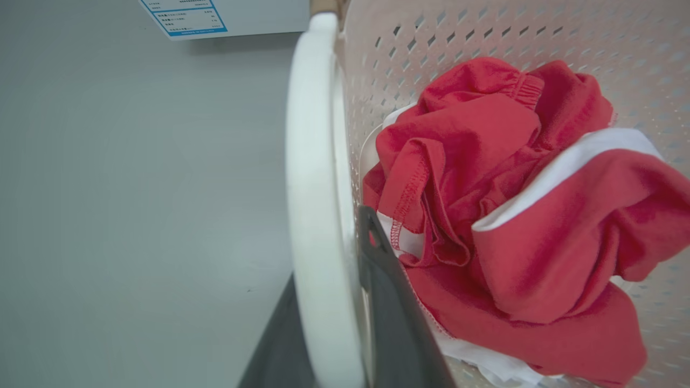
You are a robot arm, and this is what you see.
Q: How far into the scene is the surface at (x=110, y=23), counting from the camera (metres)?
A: 0.251 metres
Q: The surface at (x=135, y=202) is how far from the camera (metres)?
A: 0.229 metres
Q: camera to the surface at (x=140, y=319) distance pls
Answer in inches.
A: 8.3 inches
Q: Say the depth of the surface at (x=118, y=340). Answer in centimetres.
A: 20.5 centimetres
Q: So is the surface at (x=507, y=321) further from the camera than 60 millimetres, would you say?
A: Yep
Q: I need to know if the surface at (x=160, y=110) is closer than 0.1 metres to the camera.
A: Nope
